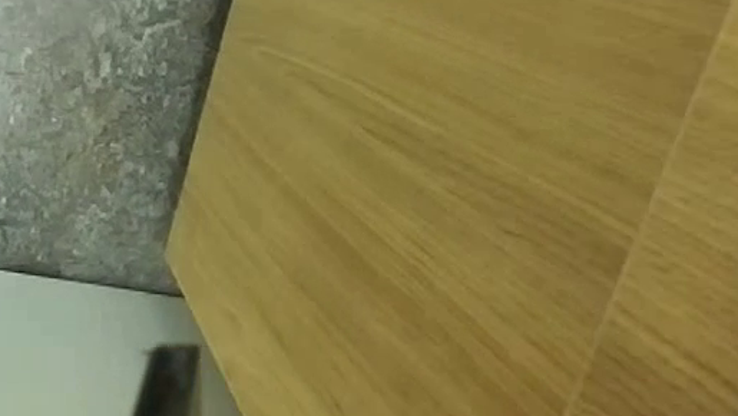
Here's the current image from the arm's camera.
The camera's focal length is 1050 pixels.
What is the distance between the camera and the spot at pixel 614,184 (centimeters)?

The depth is 34.0 cm.

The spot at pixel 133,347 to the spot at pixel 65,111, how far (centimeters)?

The distance is about 21.5 cm.

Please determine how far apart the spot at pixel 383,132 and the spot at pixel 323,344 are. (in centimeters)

That's roughly 11.0 cm.

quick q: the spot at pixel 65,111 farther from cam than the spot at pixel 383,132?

yes

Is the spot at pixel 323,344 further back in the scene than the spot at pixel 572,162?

yes

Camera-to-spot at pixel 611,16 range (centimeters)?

35.6 cm.

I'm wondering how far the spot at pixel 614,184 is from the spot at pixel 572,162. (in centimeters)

Estimated: 2.6 cm.

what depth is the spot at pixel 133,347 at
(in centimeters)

Maybe 81.6 cm.

